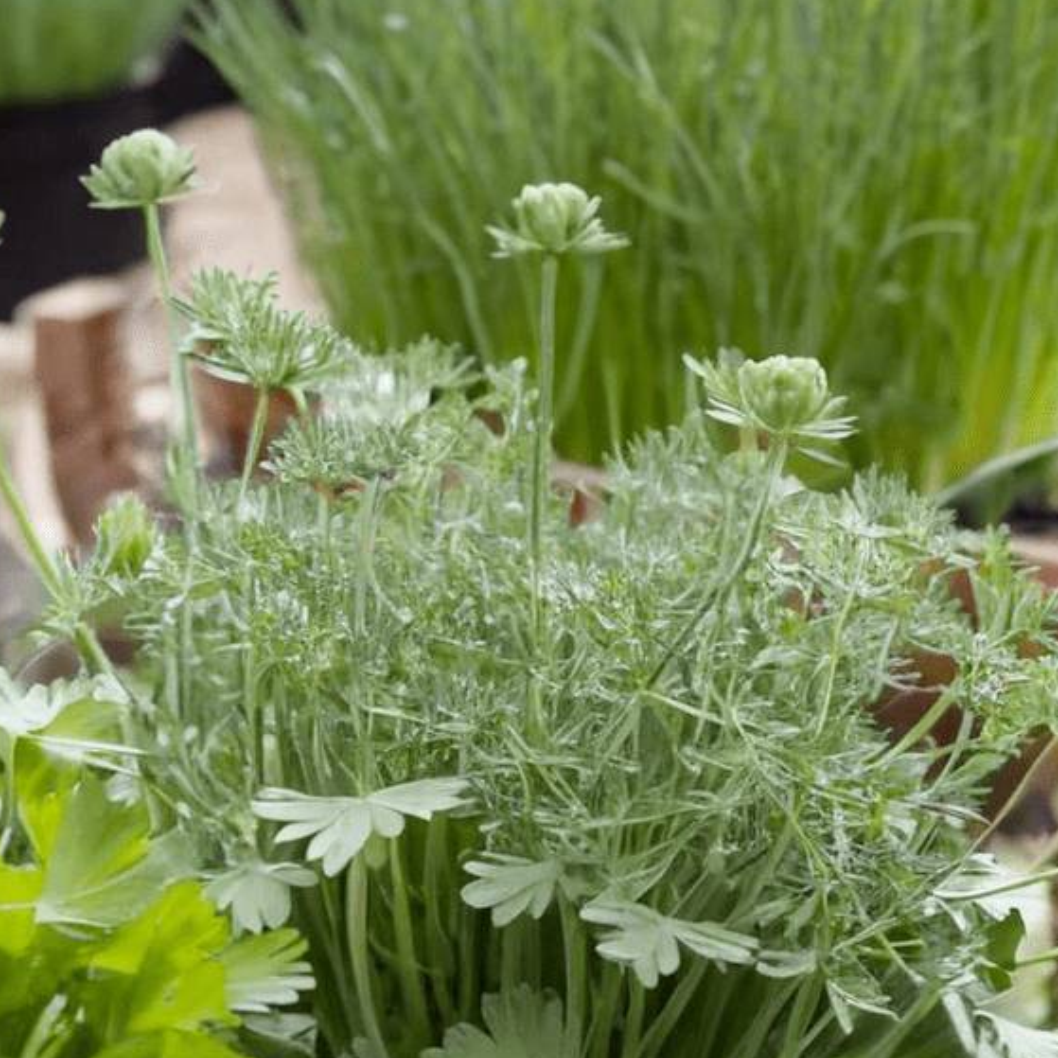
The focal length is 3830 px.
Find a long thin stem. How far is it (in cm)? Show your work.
Position in the image: (538, 476)
Endpoints: (534, 725), (547, 258)
Span in pixels = √((547 − 534)² + (725 − 258)²) = 467 px
Actual span ≈ 11.0 cm
Depth = focal length × actual span / span in pixels = 3830 × 11.0 / 467 = 90.2 cm
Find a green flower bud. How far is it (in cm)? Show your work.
Position in the image: (254, 334)
Endpoints: (175, 298), (332, 373)
Span in pixels = √((332 − 175)² + (373 − 298)²) = 174 px
Actual span ≈ 4.2 cm
Depth = focal length × actual span / span in pixels = 3830 × 4.2 / 174 = 92.4 cm
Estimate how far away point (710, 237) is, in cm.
143.1
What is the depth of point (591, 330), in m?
1.510
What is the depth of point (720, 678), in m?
0.925
